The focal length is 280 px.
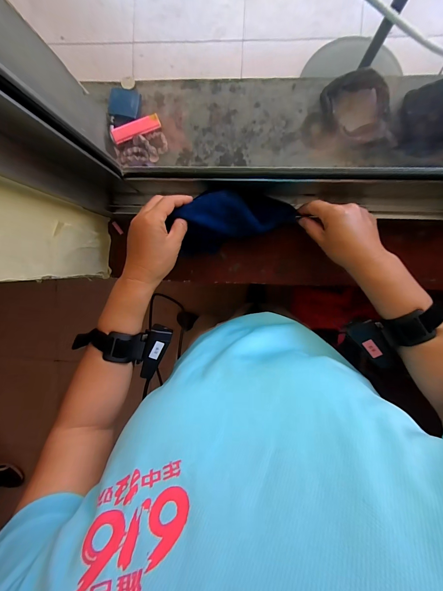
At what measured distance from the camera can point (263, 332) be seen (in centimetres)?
38.2

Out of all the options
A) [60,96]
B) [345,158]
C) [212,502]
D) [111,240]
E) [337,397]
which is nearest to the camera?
[212,502]

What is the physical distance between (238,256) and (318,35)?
4.225 ft

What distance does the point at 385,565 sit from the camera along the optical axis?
0.132m

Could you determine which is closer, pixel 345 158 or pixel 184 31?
pixel 345 158

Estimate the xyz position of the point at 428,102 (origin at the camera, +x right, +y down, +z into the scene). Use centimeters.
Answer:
(29.7, -27.7, 39.8)

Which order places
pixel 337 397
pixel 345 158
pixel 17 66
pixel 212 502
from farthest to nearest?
pixel 345 158
pixel 17 66
pixel 337 397
pixel 212 502

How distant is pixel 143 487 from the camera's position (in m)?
0.192

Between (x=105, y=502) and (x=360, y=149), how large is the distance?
0.530 m

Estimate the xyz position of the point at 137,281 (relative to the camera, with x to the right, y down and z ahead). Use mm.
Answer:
(-104, -17, 343)

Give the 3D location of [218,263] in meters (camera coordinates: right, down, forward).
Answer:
(-0.005, -0.055, 0.478)

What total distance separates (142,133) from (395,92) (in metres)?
0.396

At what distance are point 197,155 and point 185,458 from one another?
1.431 feet

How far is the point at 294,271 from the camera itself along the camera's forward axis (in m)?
0.469

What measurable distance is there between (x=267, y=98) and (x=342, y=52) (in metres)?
0.969

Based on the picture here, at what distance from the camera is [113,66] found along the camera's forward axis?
116.6 cm

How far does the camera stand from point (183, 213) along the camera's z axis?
0.376 meters

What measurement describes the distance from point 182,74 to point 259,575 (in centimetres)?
151.8

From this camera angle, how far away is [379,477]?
166 mm

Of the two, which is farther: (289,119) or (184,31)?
(184,31)

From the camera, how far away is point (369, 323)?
35.3 centimetres

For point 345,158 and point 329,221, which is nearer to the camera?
point 329,221

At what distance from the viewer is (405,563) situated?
13.2 centimetres
